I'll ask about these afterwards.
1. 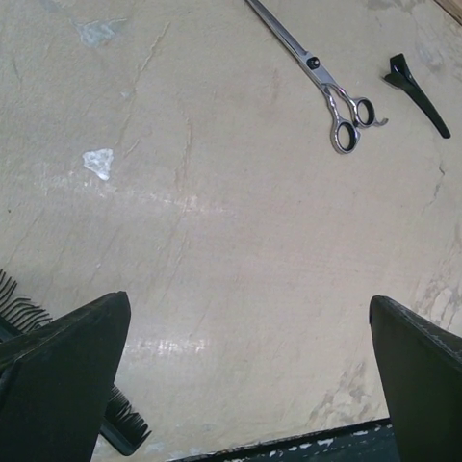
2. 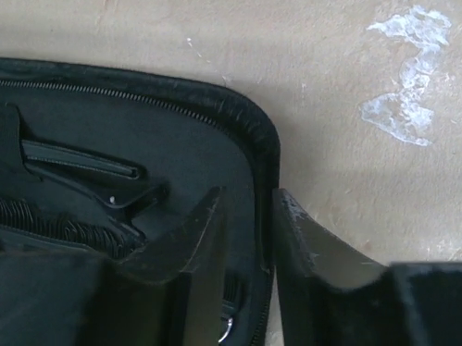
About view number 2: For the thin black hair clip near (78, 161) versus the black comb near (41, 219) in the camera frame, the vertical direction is up.
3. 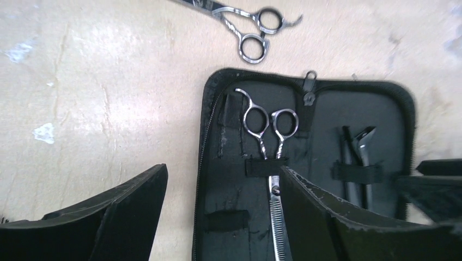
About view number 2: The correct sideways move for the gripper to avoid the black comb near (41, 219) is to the right.
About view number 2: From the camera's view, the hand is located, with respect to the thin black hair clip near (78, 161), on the right.
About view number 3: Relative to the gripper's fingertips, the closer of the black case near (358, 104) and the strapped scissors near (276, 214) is the strapped scissors.
